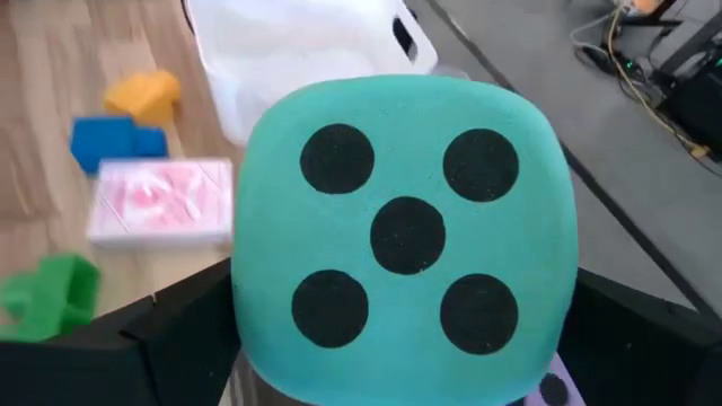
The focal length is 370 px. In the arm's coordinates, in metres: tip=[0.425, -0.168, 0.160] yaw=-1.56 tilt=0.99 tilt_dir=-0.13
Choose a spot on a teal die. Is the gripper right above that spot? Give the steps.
Teal die: pixel (403, 239)
Going straight down, the gripper lands at: (397, 266)
Error right in the image: about -0.008 m
Error up in the image: about -0.009 m, ignoring height (the point only appears above the landing spot because of the viewpoint)
Image right, in the arm's axes = (cos(yaw), sin(yaw)) = (cos(-1.56), sin(-1.56)) = (0.011, -1.000)
Image up, in the arm's axes = (-sin(yaw), cos(yaw)) = (1.000, 0.011)
Move = error right * image right + error up * image up = -0.008 * (0.011, -1.000) + (-0.009) * (1.000, 0.011) = (-0.009, 0.008) m
Goal = tip + move = (0.425, -0.168) + (-0.009, 0.008) = (0.416, -0.160) m
Distance to move = sqrt((-0.009)^2 + 0.008^2) = 0.012 m
Lined up (within 0.02 m)? 0.012 < 0.02, so yes
